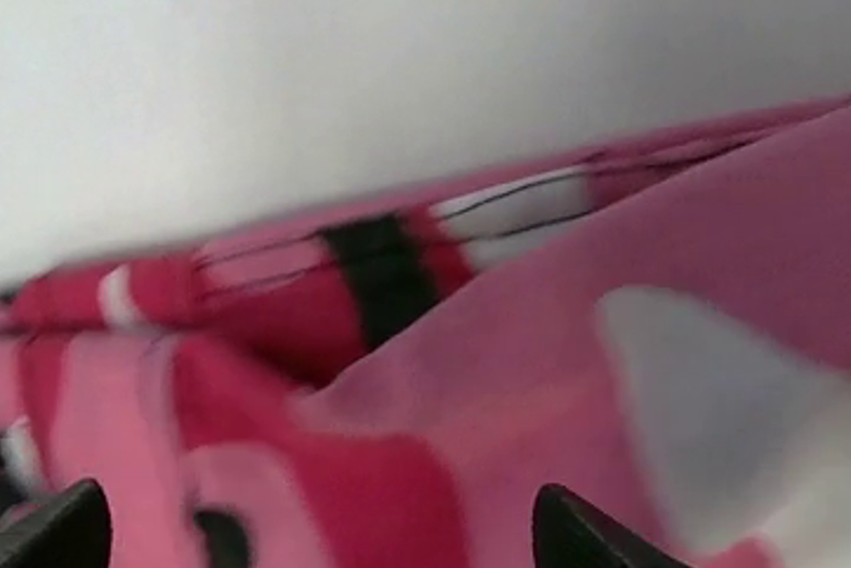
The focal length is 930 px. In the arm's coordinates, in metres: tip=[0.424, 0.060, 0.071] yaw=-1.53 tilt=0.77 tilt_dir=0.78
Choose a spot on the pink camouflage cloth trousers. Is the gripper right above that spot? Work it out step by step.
Pink camouflage cloth trousers: pixel (783, 333)
Going straight down, the gripper lands at: (401, 446)
Gap right in the picture: about 0.061 m
Gap up in the picture: about 0.031 m
Picture right, in the arm's axes = (cos(yaw), sin(yaw)) = (cos(-1.53), sin(-1.53)) = (0.041, -0.999)
Picture up, in the arm's axes = (-sin(yaw), cos(yaw)) = (0.999, 0.041)
Move = gap right * picture right + gap up * picture up = 0.061 * (0.041, -0.999) + 0.031 * (0.999, 0.041) = (0.033, -0.060) m
New position = tip + move = (0.424, 0.060) + (0.033, -0.060) = (0.457, 0.000) m
Length of the move = sqrt(0.033^2 + (-0.060)^2) = 0.068 m
Lined up (within 0.02 m)? 0.068 >= 0.02, so no
